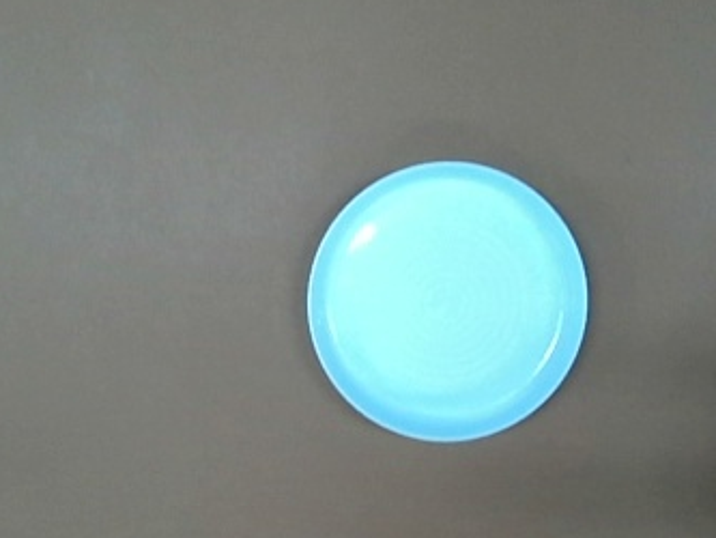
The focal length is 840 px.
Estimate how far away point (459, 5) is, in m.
0.546
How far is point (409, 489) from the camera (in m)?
0.595
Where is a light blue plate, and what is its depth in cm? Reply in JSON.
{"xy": [448, 293], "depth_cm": 56.6}
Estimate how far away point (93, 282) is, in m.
0.592
